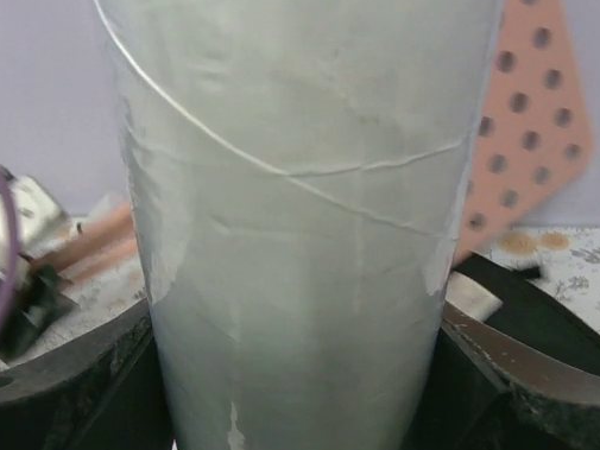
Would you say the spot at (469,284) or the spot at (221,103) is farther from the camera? spot at (469,284)
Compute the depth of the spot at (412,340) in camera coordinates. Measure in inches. 3.5
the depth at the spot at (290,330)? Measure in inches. 3.1
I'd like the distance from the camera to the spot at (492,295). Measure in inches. 19.4
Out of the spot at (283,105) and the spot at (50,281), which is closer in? spot at (283,105)
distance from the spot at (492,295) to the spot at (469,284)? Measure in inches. 0.9
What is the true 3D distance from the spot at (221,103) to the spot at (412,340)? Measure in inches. 2.1
